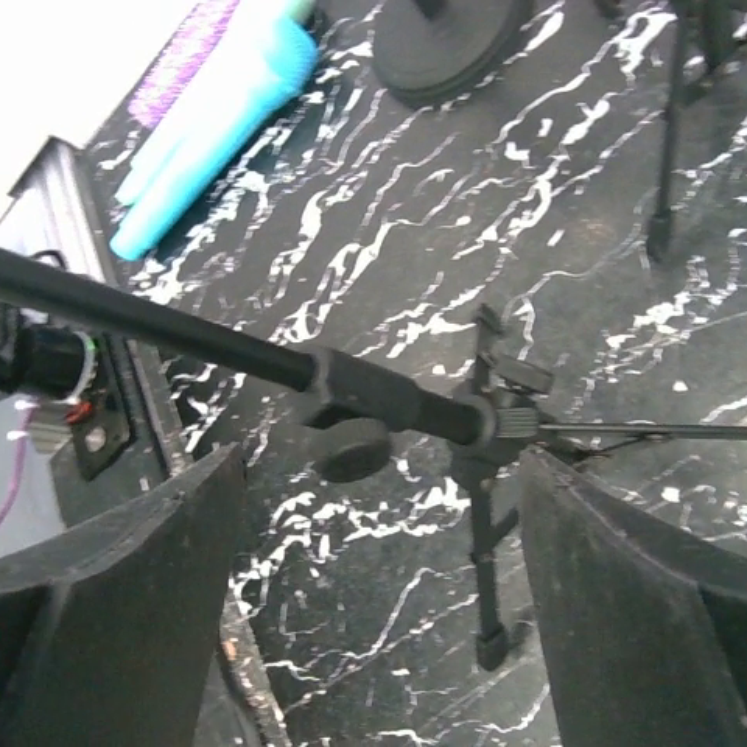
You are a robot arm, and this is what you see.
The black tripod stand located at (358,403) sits 2.2 centimetres from the gripper's fingertips.
